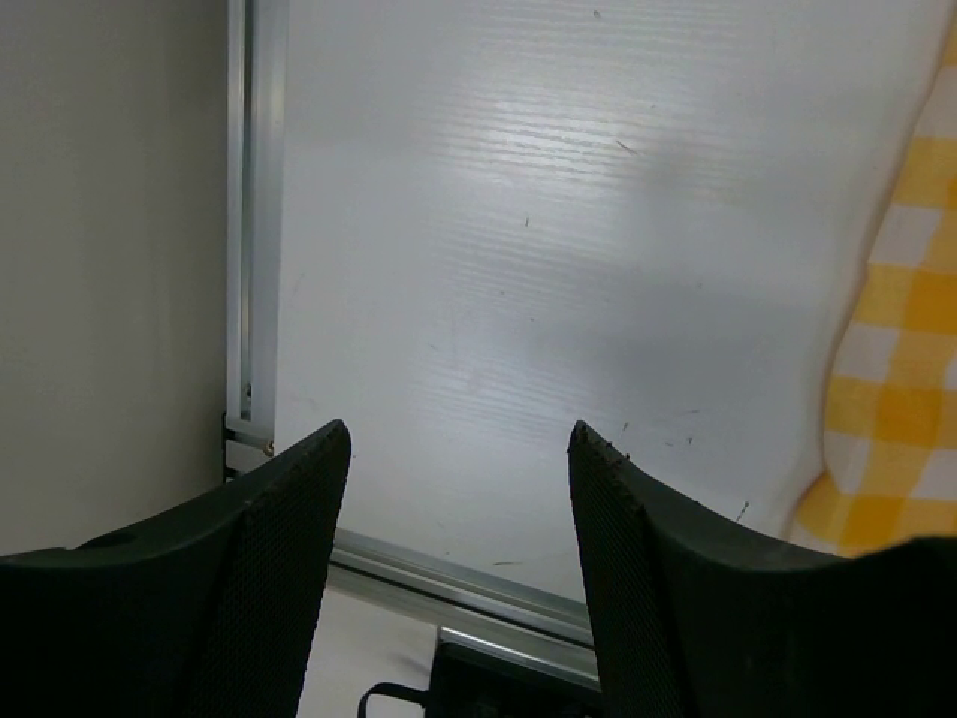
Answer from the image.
How far is the fabric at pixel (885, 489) displaced sideways from the gripper fingers in millimeters? Tell me briefly.
=> About 183 millimeters to the right.
What is the remaining forward travel for the fingers to reach the fabric in millimeters? Tell me briefly.
=> Roughly 38 millimeters.
